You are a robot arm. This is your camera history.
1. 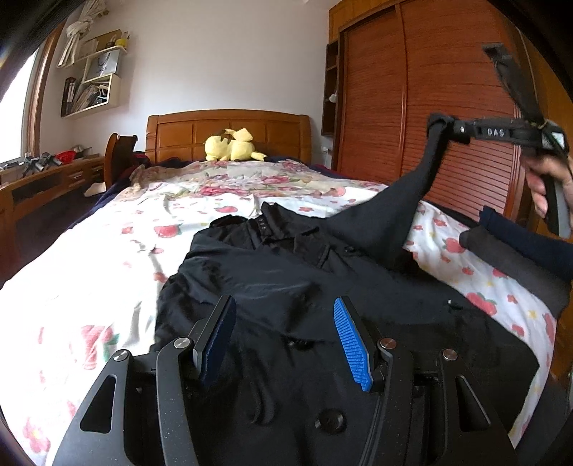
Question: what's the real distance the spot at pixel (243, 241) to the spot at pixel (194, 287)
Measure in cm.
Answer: 14 centimetres

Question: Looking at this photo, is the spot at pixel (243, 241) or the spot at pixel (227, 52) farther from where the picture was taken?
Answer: the spot at pixel (227, 52)

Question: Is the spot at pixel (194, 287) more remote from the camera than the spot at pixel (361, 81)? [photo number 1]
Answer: nope

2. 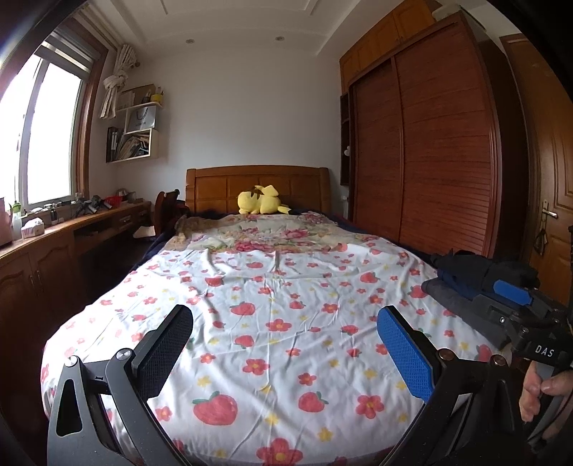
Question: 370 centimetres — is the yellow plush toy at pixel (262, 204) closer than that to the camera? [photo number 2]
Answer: yep

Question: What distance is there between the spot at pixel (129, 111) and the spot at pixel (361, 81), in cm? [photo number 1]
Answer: 184 centimetres

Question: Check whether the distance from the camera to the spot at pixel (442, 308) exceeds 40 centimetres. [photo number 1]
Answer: nope

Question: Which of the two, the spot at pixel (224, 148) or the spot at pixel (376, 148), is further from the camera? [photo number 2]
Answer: the spot at pixel (224, 148)

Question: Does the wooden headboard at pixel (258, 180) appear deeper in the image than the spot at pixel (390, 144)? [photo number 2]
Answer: yep

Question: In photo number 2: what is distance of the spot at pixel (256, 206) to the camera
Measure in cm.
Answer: 194 centimetres

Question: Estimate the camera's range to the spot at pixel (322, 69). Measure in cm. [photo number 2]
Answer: 205 centimetres

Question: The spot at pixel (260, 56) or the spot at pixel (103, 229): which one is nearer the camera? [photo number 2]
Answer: the spot at pixel (103, 229)

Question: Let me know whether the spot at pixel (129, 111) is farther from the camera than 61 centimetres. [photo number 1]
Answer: yep

